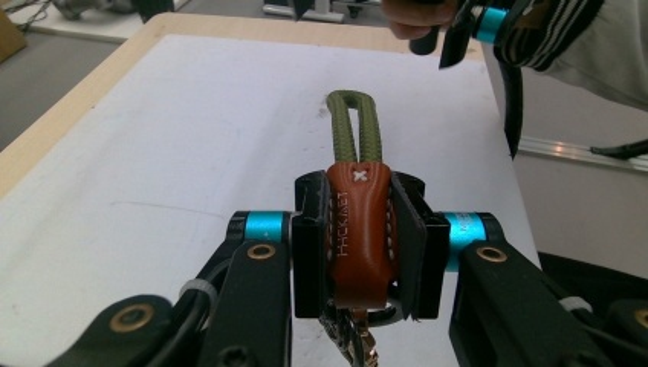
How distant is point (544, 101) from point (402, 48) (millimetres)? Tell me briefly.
distance from point (402, 48) to point (544, 101) is roughly 1289 millimetres
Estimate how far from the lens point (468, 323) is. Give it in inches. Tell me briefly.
The distance between the lens and point (468, 323) is 2.8 inches.
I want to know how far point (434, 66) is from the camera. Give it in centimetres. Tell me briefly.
Looking through the camera, point (434, 66) is about 47.2 centimetres away.
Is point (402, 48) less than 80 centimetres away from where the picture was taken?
yes
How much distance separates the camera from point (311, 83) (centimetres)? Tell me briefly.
From the viewpoint of this photo, point (311, 83) is 44.6 centimetres away.
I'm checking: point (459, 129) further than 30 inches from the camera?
no
